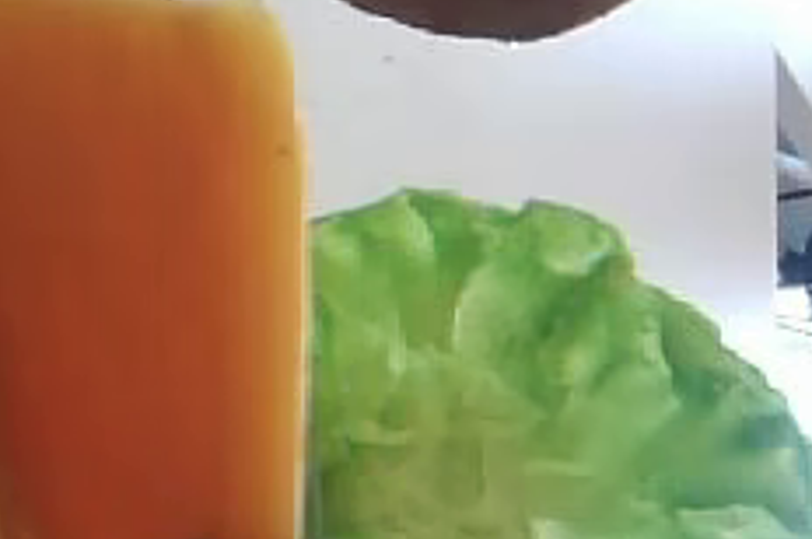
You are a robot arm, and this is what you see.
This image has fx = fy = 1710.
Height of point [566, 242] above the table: 64 mm
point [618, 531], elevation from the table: 70 mm
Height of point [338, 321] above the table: 23 mm
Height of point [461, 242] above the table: 46 mm
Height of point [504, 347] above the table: 52 mm
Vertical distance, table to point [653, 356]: 78 mm
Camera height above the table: 162 mm
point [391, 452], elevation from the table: 31 mm
